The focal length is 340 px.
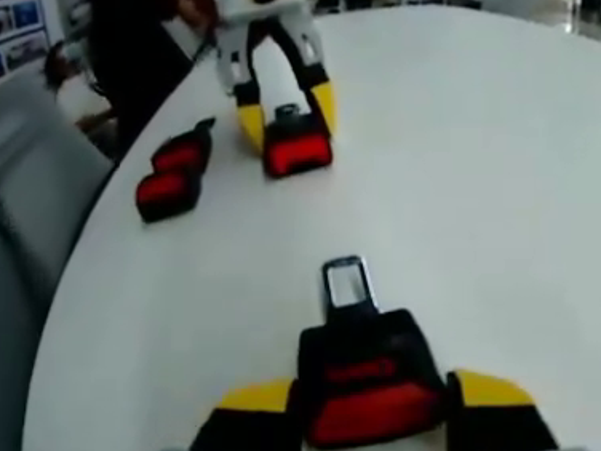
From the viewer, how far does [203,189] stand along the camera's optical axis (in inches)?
10.98

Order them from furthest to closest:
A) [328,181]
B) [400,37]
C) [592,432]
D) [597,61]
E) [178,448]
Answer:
[400,37]
[597,61]
[328,181]
[178,448]
[592,432]

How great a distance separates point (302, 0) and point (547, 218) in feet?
0.84

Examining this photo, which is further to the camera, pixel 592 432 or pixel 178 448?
pixel 178 448

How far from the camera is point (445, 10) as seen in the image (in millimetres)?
1114

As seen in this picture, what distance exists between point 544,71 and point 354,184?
425 millimetres

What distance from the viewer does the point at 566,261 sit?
13.8 cm

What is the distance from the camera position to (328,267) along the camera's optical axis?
0.17 m

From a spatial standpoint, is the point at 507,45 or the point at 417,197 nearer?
the point at 417,197

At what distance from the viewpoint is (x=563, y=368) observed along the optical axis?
3.92 inches

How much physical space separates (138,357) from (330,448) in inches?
4.64

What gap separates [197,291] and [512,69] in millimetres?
506

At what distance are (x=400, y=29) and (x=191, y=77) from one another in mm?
554

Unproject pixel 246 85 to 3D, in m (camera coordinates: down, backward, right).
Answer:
(-0.119, -0.270, -0.049)

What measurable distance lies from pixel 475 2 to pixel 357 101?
18.772 ft

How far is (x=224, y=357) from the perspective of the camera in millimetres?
151

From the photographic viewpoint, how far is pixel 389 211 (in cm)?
20.3

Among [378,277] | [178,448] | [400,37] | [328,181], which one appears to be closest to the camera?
[178,448]

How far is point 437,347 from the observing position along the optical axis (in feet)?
0.42

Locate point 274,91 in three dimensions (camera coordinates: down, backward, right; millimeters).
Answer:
(-190, -459, -43)

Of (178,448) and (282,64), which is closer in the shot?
(178,448)

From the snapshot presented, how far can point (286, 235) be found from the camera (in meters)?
0.21

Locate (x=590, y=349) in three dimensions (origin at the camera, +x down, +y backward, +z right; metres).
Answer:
(0.056, -0.100, 0.125)
